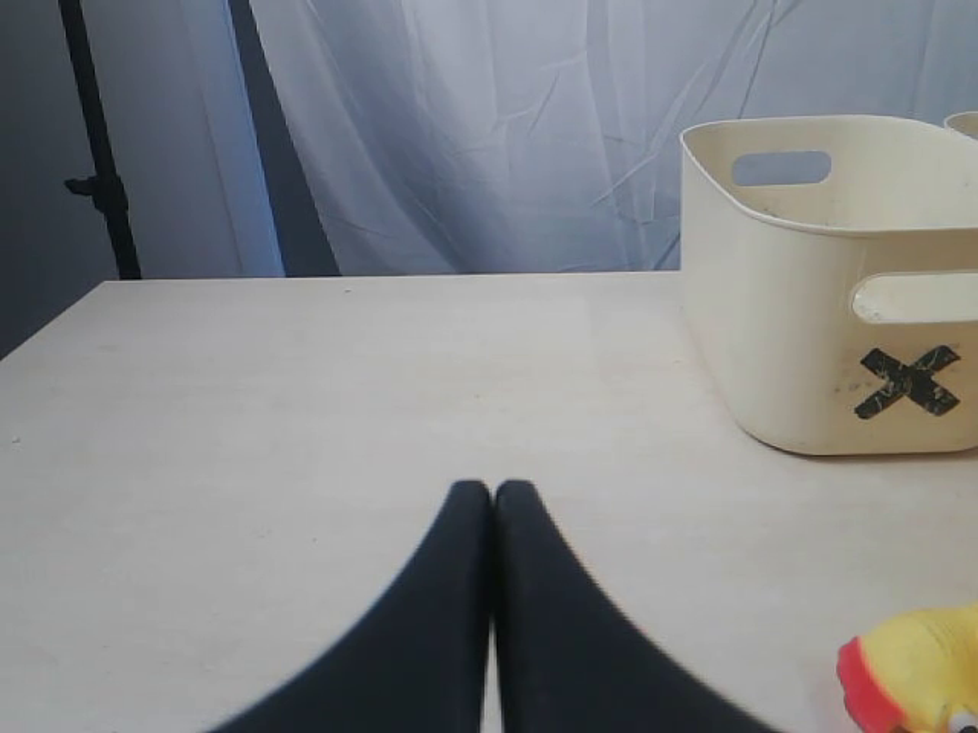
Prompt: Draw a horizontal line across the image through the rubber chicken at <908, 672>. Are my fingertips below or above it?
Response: Above

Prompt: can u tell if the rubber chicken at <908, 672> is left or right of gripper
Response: Right

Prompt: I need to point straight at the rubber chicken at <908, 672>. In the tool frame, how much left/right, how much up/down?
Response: Right by 15.3 centimetres / down by 14.3 centimetres

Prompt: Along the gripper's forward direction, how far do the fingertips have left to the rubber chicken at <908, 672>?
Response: 11.7 centimetres

